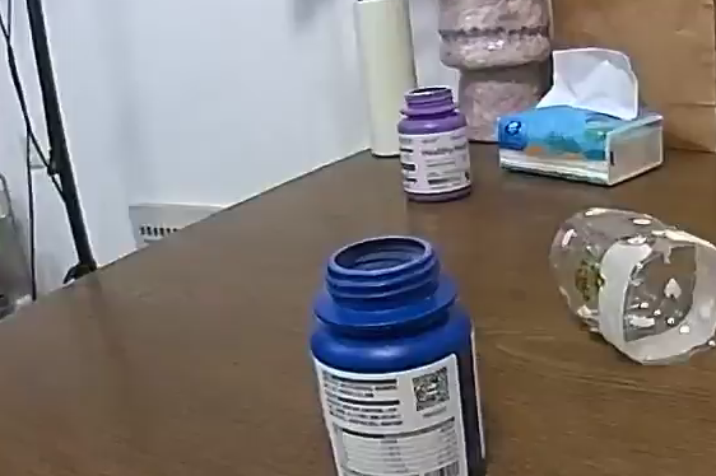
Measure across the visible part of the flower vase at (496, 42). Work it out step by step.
True size ≈ 12.7 cm
Endpoints: (440, 46), (549, 40)
Size in the image = √((549 − 440)² + (46 − 40)²) = 109 px
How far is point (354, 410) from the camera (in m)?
0.288
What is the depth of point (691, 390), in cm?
37.4
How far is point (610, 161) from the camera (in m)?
0.688
